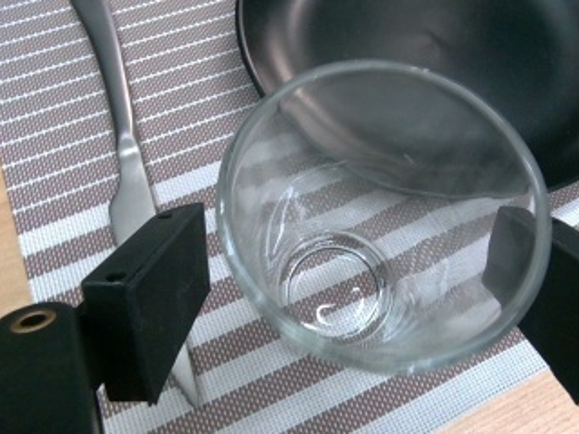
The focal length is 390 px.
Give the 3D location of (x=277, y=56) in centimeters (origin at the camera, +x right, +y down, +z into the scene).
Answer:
(-0.6, -8.1, 19.9)

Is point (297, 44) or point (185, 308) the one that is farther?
point (297, 44)

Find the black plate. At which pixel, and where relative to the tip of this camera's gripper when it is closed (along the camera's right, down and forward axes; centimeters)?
(474, 73), offset (8.4, -8.6, 9.4)

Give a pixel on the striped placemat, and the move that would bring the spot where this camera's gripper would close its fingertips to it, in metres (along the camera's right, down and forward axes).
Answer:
(49, 107), offset (-0.139, -0.064, 0.096)

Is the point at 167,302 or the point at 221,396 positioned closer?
the point at 167,302

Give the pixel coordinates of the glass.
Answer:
(382,217)

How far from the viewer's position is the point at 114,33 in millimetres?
218

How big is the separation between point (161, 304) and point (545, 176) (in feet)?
0.549

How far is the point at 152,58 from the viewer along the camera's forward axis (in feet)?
0.714

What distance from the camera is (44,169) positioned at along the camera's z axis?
0.646 feet

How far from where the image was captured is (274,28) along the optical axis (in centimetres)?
20.5

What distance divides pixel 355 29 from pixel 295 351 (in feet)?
0.561

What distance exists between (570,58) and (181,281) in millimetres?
236

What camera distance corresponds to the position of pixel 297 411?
0.524ft

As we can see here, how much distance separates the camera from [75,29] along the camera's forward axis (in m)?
0.224

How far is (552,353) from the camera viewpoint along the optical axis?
7.6 centimetres

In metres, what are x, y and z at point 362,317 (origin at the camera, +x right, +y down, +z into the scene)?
(0.032, 0.043, 0.167)

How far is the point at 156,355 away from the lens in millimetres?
74

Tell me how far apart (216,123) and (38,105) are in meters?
0.091

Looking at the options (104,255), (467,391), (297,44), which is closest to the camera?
(467,391)
